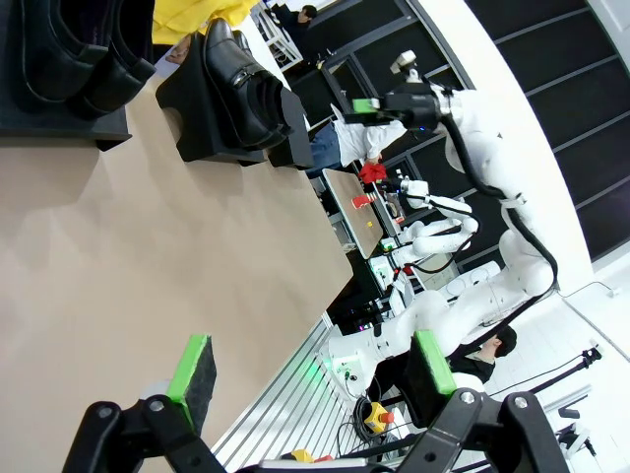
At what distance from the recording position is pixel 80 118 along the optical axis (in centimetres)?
30.3

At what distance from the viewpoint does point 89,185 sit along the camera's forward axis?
0.364 metres

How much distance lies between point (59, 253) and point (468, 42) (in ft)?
15.539

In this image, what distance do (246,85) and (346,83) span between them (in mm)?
4459

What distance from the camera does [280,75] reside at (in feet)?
5.397

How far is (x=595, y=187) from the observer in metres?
3.397

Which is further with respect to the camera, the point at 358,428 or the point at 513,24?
the point at 513,24

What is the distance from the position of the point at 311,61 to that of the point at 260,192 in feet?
14.500

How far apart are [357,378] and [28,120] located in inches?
40.53

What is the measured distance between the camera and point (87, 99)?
0.286 m

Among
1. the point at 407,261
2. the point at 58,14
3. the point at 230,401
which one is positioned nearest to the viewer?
the point at 58,14

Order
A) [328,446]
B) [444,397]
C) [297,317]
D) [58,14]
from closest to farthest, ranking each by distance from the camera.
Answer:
[444,397]
[58,14]
[297,317]
[328,446]

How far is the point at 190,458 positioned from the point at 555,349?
4.103 meters

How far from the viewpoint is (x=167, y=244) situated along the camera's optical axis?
1.500ft

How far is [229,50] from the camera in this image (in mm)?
565

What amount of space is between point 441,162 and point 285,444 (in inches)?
166.06

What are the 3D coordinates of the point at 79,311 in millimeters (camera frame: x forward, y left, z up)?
(291, 229, -68)

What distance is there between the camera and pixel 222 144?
1.944 ft

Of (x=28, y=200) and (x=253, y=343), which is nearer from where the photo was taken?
(x=28, y=200)

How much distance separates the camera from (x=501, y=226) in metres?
4.102

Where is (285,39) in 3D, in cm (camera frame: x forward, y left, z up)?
(347.5, 31.4, 220.9)

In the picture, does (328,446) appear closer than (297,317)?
No

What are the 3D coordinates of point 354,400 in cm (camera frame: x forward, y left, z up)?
(104.3, -12.6, -49.8)
